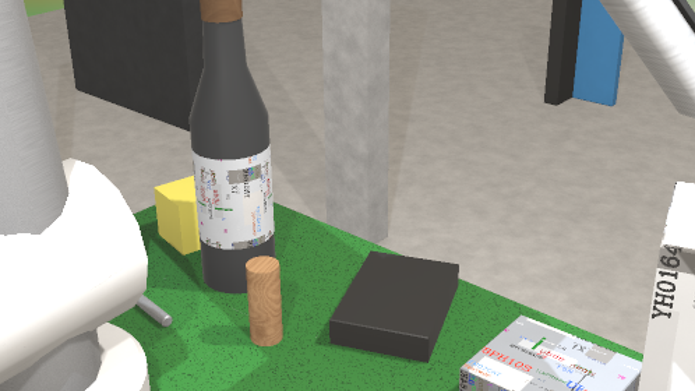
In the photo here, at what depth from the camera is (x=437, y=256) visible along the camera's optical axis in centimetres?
258.4

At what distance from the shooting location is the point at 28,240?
18.67 inches

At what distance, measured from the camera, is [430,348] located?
62.0 cm

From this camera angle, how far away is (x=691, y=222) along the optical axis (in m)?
0.403

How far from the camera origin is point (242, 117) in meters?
0.639

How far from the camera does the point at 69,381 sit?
520 millimetres

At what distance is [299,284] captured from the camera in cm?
71.1

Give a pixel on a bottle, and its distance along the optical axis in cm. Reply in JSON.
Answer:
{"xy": [229, 150], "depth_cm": 64.4}

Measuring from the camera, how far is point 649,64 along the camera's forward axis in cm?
22.3

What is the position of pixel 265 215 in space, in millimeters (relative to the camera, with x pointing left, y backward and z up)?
(63, -684, -16)

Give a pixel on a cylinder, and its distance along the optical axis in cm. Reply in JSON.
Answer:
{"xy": [264, 300], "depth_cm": 61.9}
